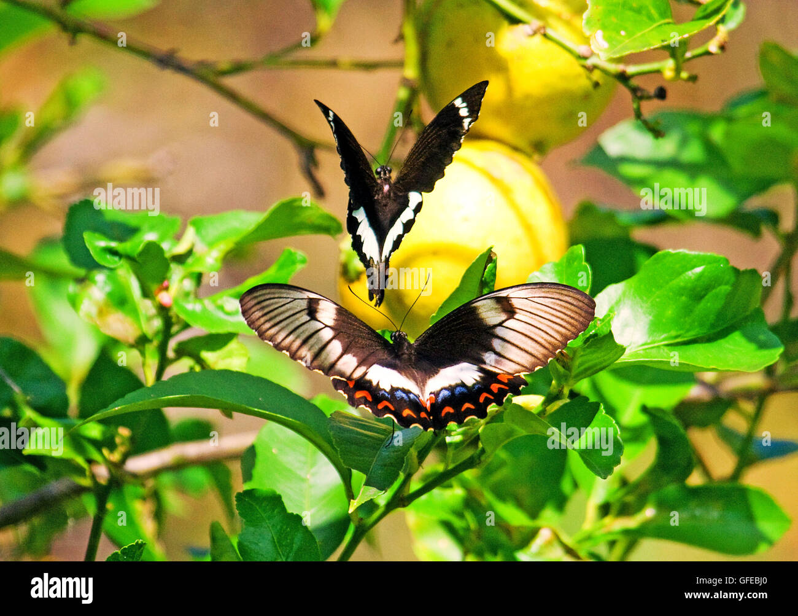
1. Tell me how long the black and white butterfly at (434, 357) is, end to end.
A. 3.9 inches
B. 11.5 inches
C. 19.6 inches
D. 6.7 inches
A
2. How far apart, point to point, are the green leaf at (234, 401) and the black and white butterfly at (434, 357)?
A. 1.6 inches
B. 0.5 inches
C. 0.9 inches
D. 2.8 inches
D
